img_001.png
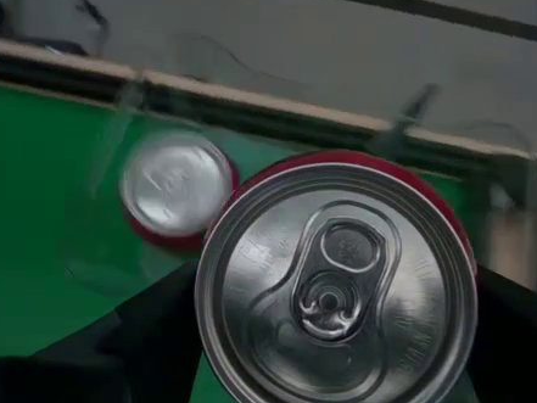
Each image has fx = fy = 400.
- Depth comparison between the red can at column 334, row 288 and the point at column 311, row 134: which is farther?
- The point at column 311, row 134.
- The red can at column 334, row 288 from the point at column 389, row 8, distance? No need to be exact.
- Roughly 1.63 meters.
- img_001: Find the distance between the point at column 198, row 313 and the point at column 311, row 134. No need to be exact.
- Roughly 0.28 meters.
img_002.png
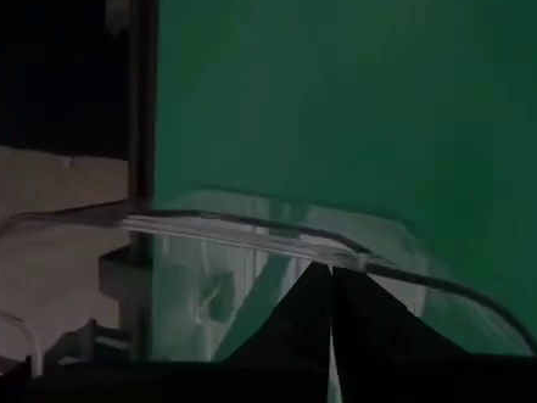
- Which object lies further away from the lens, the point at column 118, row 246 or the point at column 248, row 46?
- The point at column 118, row 246.
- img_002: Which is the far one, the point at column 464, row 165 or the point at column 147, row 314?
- The point at column 147, row 314.
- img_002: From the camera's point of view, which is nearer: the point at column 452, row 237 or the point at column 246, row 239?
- The point at column 452, row 237.
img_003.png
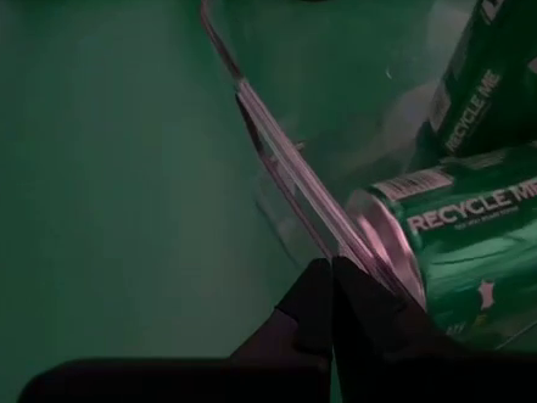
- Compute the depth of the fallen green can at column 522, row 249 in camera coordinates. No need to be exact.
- Roughly 0.12 meters.
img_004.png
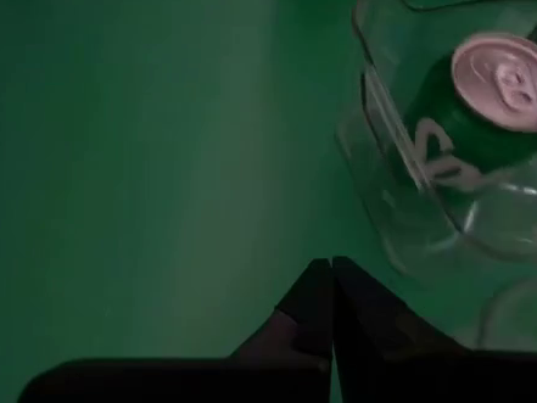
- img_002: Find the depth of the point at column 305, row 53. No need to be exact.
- Roughly 0.19 meters.
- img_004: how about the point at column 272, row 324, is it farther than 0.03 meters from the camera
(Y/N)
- Y.
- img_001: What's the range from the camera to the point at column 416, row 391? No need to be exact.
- Roughly 0.08 meters.
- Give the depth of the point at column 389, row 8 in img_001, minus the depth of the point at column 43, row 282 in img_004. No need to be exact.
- 1.22 meters.
